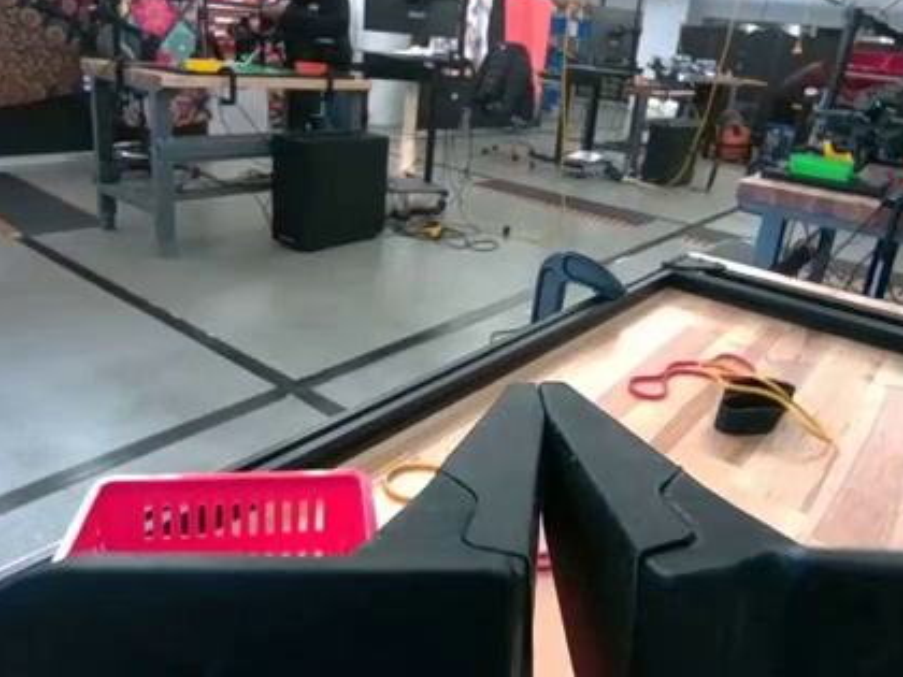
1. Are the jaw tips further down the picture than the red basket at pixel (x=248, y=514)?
No.
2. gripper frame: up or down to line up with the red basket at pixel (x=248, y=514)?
Down.
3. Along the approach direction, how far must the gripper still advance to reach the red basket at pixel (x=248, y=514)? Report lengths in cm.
~15 cm.
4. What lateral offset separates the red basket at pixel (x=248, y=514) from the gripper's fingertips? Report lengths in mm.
108 mm left.
